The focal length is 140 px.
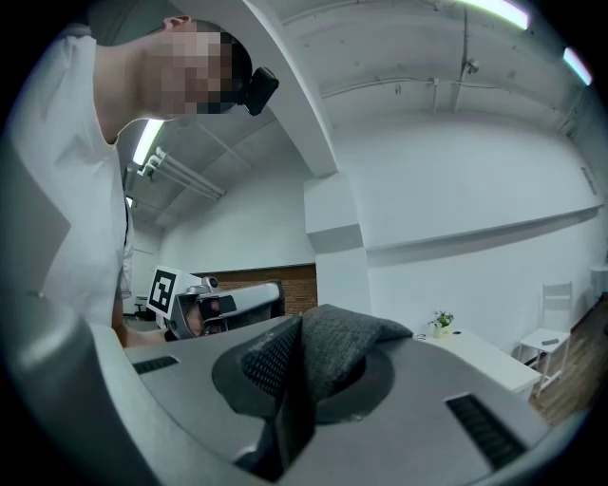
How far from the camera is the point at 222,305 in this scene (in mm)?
147

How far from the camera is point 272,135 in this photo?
166.5cm

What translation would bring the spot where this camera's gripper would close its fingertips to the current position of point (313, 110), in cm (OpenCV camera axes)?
(6.2, -86.6, 57.9)

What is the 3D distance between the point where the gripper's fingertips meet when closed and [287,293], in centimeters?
149.0

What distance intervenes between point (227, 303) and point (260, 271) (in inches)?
64.43

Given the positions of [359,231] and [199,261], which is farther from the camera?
[199,261]

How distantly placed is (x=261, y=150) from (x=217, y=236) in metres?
1.496

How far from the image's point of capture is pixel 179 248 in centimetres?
269.4

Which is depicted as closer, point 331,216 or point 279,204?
point 331,216

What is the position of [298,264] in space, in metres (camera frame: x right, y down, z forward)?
(-0.060, 0.198, 1.388)

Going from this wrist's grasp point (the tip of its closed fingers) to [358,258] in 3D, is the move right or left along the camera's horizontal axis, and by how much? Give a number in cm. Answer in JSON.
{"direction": "right", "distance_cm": 42.9}

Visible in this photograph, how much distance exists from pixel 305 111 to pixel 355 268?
1.138m

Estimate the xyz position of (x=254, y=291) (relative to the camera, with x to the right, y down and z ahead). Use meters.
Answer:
(-0.061, 0.057, 0.162)

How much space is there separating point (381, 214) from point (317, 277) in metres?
0.751

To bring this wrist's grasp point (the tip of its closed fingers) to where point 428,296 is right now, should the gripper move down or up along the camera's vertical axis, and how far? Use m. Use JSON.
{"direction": "down", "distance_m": 0.374}

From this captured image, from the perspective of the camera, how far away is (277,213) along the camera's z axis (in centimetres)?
162.8

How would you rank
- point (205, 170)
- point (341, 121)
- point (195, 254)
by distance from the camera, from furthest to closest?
point (195, 254)
point (205, 170)
point (341, 121)

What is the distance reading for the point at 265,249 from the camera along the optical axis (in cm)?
159.2

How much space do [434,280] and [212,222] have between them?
3.038 metres

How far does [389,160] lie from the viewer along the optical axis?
1172 mm

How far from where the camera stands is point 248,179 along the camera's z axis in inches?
80.27

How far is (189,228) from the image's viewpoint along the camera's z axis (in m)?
2.613

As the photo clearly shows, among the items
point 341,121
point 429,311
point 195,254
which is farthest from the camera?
point 195,254

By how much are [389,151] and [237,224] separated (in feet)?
6.798

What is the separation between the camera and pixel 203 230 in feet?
7.575

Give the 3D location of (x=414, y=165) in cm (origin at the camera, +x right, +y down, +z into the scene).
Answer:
(103.4, -74.2, 106.0)
